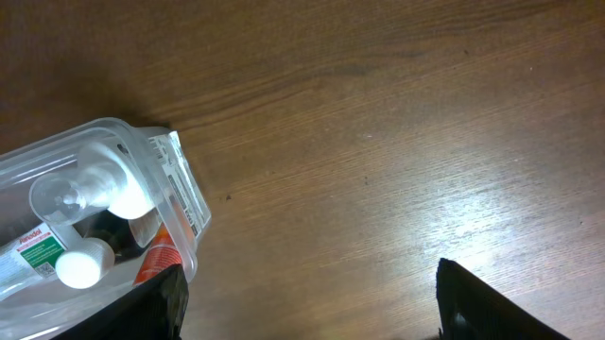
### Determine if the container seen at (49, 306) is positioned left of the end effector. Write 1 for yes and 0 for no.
1

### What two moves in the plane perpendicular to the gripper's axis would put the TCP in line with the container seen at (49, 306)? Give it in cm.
28.0 left, 20.9 down

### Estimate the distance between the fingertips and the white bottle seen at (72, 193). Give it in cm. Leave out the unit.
14.7

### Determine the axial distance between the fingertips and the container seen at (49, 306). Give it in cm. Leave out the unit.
17.0

